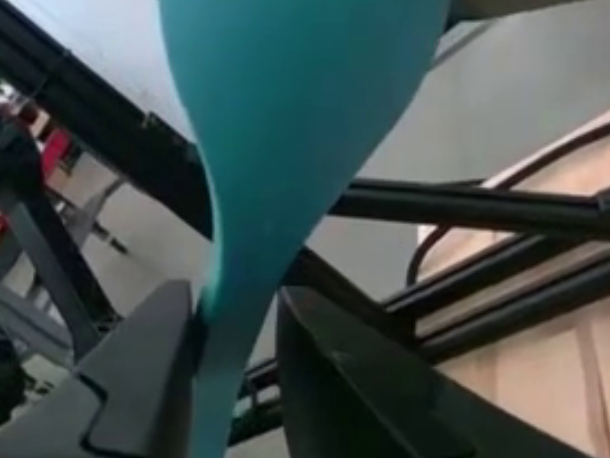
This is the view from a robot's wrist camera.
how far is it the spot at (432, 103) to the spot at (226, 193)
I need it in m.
2.819
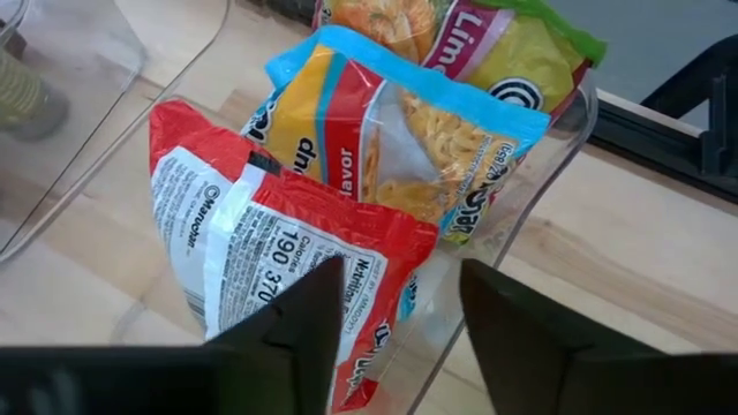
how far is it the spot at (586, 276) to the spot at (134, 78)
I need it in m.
0.342
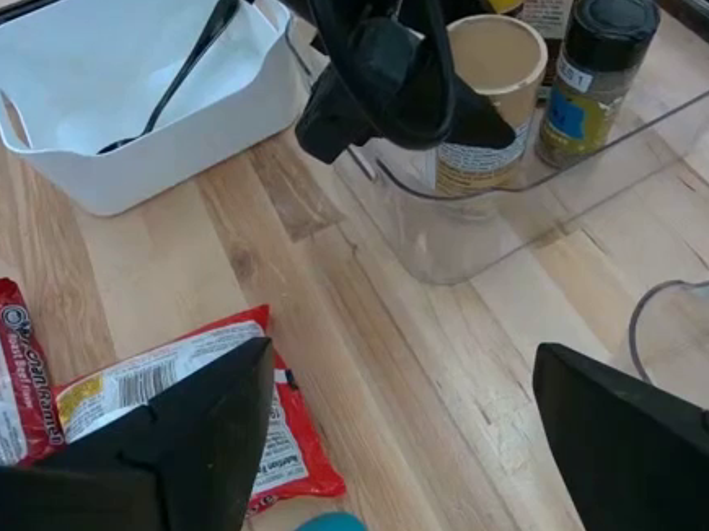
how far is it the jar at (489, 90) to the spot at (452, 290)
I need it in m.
0.127
